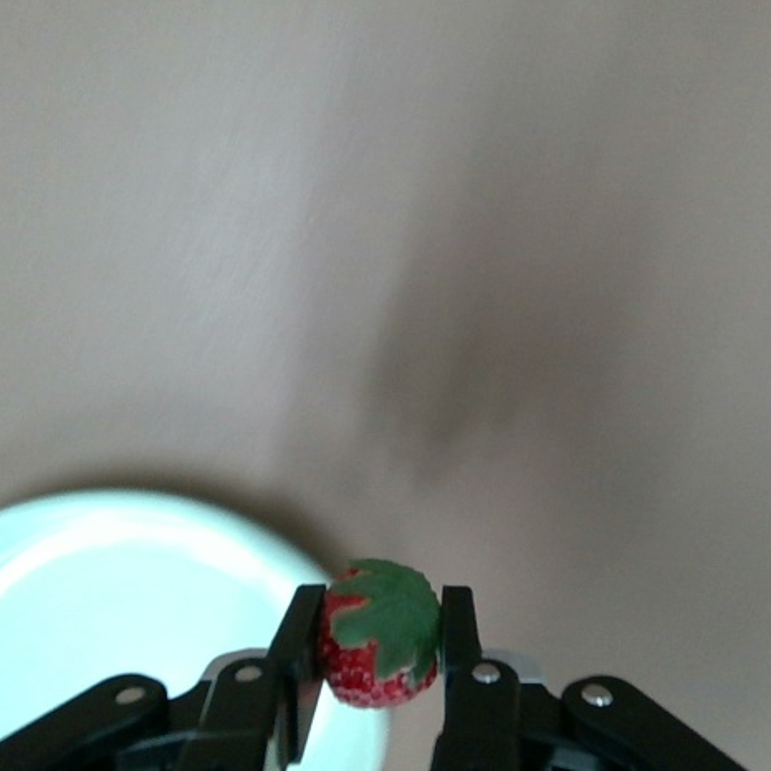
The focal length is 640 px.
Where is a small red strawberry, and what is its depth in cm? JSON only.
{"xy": [378, 651], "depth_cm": 12.9}
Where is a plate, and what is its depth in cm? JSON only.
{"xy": [70, 622], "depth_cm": 25.1}
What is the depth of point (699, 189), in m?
0.237
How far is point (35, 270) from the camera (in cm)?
22.5
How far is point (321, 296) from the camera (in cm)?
23.5
